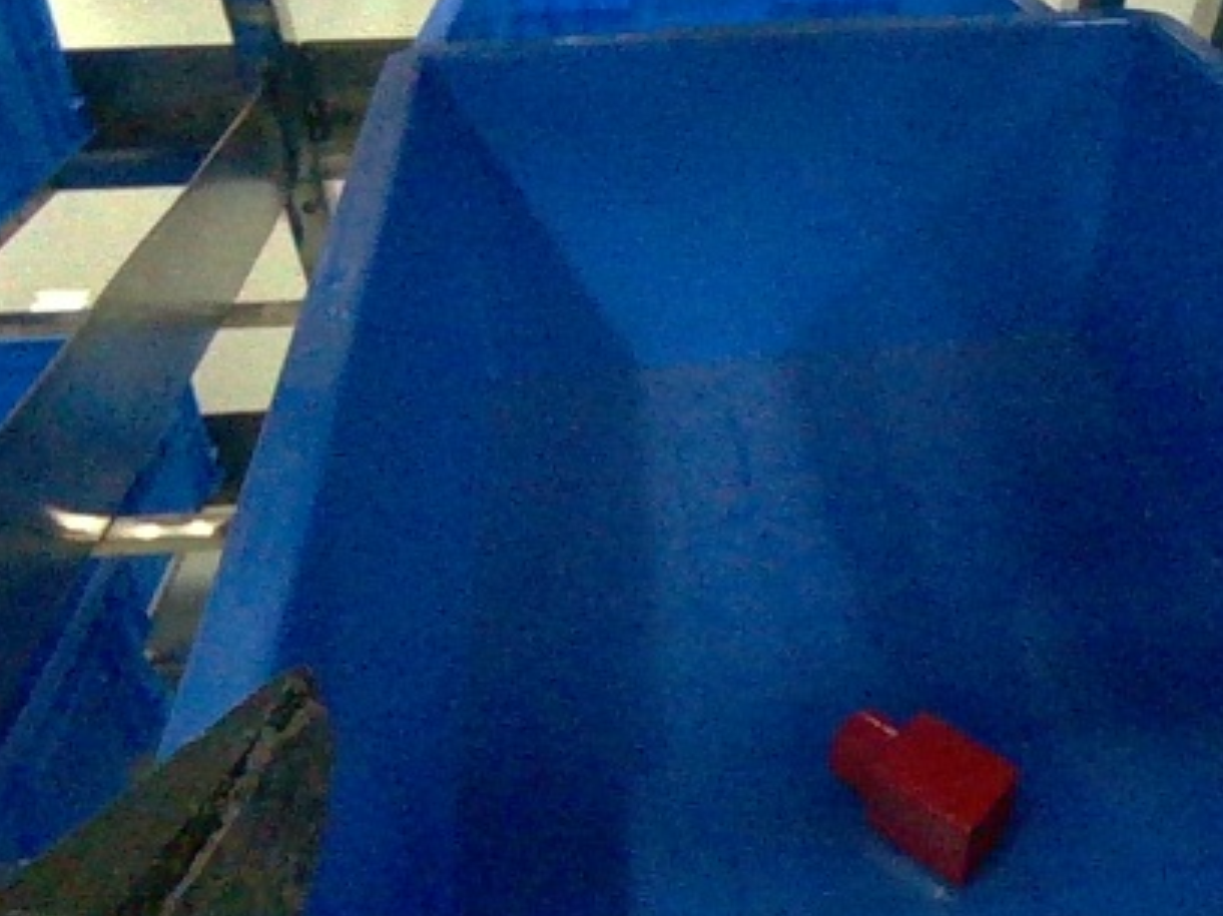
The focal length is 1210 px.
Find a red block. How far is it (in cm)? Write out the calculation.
Location: (930, 788)
Endpoints: (841, 724), (997, 837)
Size in the image = √((997 - 841)² + (837 - 724)²) = 193 px
Real size ≈ 6.0 cm
Depth = focal length × real size / size in the image = 1210 × 6.0 / 193 = 37.6 cm
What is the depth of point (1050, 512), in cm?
52.8
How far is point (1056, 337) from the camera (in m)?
0.63
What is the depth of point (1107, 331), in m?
0.60
